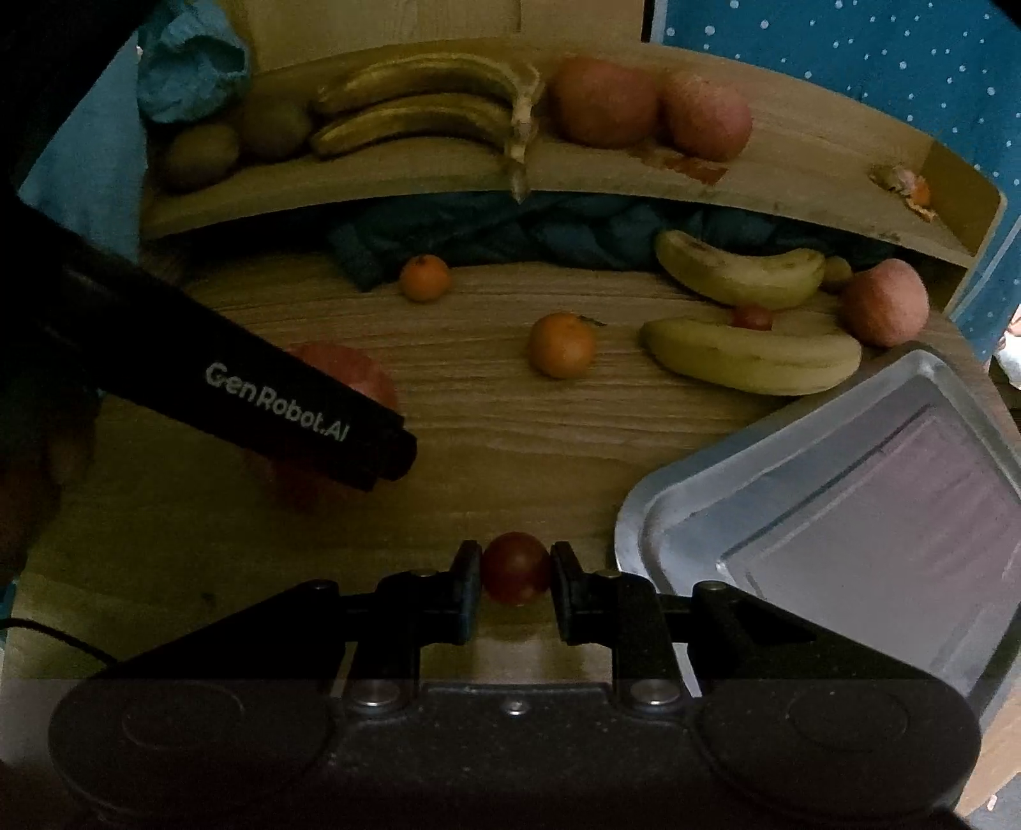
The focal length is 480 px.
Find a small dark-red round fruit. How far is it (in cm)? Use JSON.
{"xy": [515, 569], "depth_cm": 13.1}
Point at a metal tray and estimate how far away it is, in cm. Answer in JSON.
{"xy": [830, 511], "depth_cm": 19.0}
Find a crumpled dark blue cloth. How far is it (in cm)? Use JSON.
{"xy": [511, 237], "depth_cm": 27.6}
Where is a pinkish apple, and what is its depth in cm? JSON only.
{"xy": [884, 302], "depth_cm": 22.0}
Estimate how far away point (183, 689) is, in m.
0.047
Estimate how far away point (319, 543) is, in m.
0.186
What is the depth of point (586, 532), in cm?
19.0
